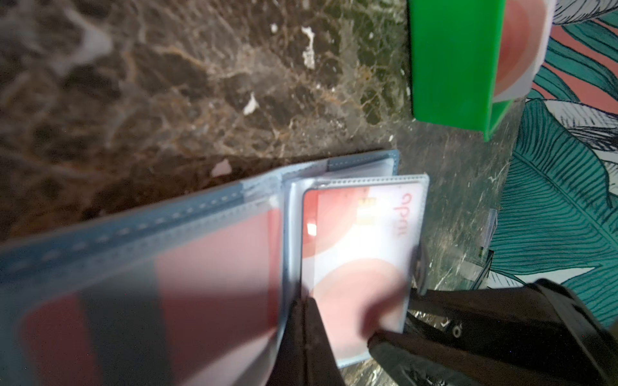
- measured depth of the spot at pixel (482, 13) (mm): 86
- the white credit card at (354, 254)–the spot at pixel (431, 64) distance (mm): 98
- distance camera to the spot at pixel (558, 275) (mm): 483
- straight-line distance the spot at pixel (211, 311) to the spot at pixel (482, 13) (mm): 145
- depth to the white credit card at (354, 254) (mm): 94
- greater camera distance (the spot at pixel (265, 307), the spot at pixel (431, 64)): spot at pixel (431, 64)
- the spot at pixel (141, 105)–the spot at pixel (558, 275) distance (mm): 774
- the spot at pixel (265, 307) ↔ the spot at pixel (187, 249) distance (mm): 38
